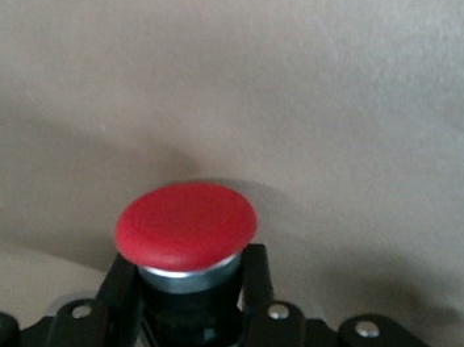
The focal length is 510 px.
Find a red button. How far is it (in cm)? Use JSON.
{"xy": [189, 226], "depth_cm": 14.3}
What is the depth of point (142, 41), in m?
0.148
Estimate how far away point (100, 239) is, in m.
0.165
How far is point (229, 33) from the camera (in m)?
0.150
